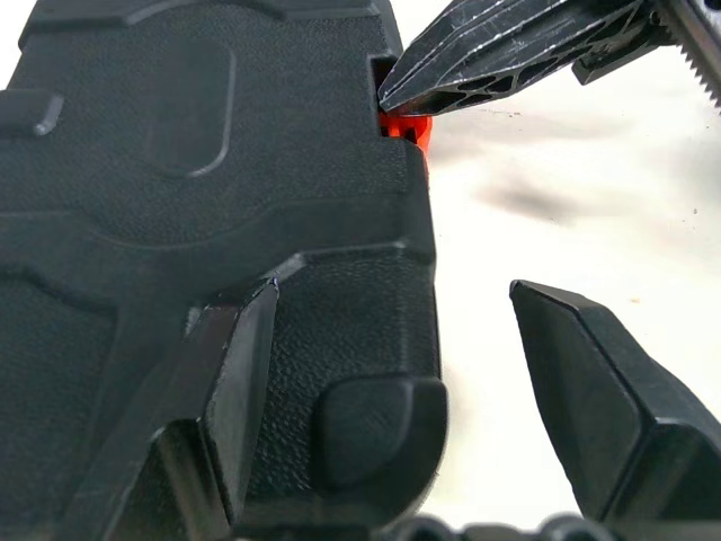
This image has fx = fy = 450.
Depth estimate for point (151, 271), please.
about 10.9 cm

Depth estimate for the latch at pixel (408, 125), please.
about 14.2 cm

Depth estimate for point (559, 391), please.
about 8.1 cm

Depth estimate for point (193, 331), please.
about 7.7 cm

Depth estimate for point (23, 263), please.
about 10.9 cm

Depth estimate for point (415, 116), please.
about 13.6 cm

